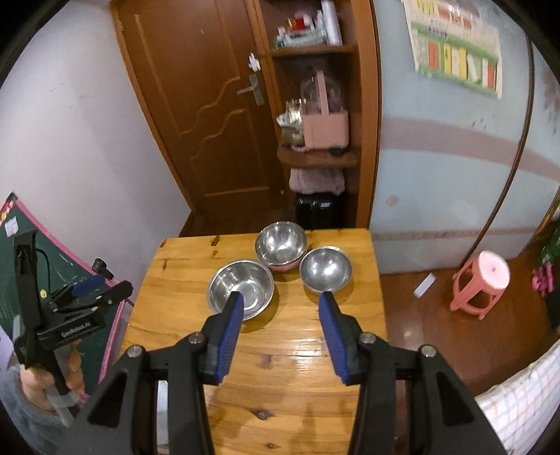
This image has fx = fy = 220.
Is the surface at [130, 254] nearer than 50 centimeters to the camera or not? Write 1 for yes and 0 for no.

0

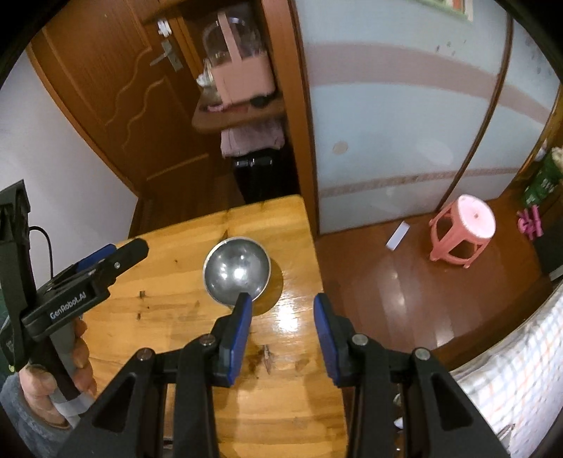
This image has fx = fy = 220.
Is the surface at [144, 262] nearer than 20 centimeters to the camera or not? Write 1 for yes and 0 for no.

0

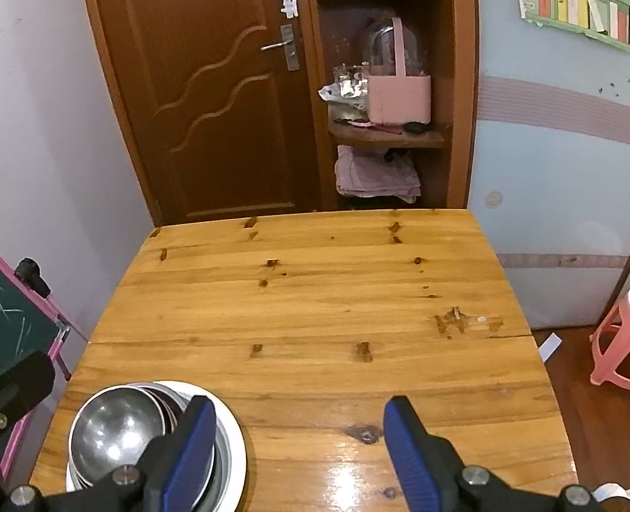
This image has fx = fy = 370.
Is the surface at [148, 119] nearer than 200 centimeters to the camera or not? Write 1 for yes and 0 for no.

1

